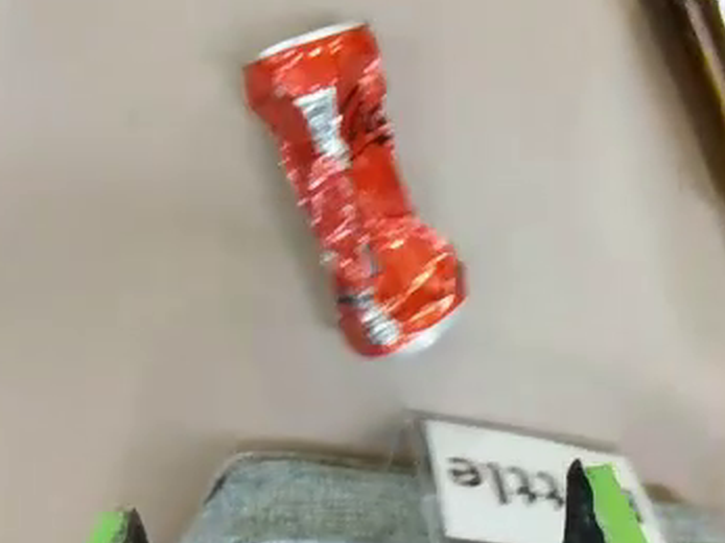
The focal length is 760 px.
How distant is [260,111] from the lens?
0.909 ft

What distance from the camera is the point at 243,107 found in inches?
11.91

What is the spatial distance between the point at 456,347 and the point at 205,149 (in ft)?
0.462

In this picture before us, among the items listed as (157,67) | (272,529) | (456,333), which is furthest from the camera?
(456,333)

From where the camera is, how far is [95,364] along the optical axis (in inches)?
12.11

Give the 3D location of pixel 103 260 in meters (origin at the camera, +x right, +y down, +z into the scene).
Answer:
(-0.107, -0.005, 0.301)

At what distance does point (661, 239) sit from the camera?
0.352 metres

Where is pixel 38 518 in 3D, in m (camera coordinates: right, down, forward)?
(-0.148, 0.113, 0.313)

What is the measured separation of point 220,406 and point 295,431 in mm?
36

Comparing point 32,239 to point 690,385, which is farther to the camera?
point 690,385

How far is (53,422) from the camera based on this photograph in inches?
12.12

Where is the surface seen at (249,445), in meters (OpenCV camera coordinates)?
(-0.050, 0.077, 0.328)

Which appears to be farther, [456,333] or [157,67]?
[456,333]

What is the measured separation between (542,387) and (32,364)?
23.4cm

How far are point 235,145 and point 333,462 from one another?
145mm

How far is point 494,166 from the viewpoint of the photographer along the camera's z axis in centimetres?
32.8

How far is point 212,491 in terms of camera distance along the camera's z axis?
0.324 metres

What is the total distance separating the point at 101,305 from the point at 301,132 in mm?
114

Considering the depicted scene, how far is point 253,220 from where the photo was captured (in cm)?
31.1

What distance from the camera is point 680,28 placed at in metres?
0.295

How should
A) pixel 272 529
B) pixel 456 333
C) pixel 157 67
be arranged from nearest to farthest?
1. pixel 272 529
2. pixel 157 67
3. pixel 456 333

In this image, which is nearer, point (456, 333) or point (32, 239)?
point (32, 239)

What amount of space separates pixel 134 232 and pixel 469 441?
0.575 feet
